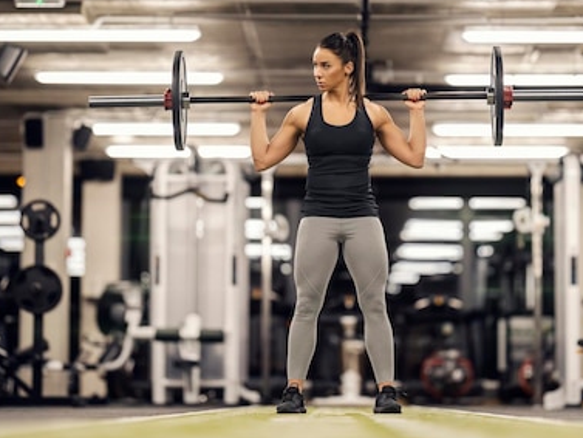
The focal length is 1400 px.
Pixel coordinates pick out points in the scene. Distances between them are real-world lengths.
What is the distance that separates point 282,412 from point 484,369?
16.4m

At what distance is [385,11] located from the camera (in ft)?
37.9

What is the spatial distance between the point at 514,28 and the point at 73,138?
20.0ft

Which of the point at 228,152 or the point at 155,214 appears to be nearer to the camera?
the point at 155,214

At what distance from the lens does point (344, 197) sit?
15.8 ft

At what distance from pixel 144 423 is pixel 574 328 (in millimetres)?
8994

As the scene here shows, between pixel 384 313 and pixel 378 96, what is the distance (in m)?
0.86

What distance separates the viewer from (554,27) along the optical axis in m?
11.6

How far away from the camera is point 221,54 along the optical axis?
13.3 m

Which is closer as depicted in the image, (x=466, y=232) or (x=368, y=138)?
(x=368, y=138)

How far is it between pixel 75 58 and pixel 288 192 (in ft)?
22.9

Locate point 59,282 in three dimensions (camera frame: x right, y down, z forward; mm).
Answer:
(-1910, 521, 11602)

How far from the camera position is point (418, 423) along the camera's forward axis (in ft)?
13.6

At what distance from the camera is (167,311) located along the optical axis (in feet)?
44.5

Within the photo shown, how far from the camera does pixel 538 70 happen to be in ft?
43.7

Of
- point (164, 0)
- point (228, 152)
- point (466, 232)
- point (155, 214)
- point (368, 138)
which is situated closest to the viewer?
point (368, 138)

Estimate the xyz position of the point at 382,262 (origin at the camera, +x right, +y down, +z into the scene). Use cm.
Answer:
(32, 15, 488)

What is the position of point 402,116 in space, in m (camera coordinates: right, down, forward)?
(1.26, -1.16, 15.79)

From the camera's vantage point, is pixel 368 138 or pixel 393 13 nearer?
pixel 368 138

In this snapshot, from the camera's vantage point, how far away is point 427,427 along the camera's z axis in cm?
377

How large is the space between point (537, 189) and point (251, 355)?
8.37m

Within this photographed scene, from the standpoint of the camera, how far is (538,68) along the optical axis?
43.5 feet

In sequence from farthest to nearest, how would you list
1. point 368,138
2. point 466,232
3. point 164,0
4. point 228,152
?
point 466,232 → point 228,152 → point 164,0 → point 368,138
